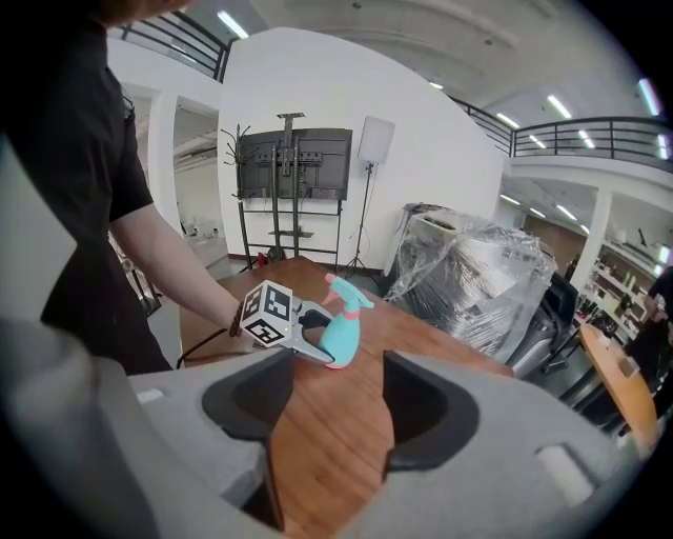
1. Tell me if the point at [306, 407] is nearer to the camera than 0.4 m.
Yes.
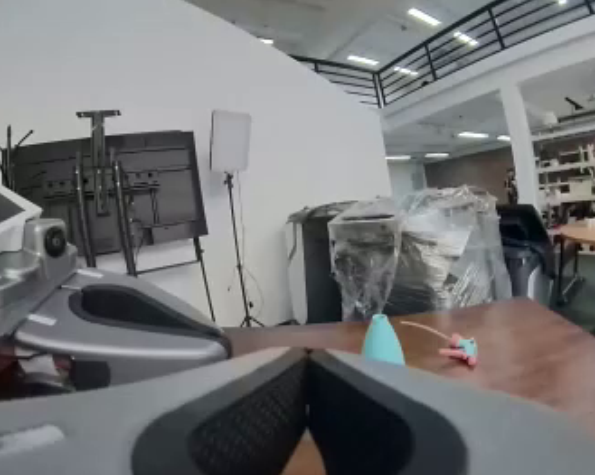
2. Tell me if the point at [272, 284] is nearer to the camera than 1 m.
No.
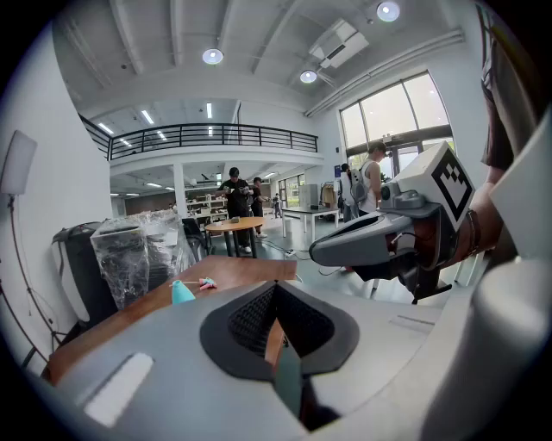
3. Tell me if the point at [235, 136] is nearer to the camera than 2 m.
No.
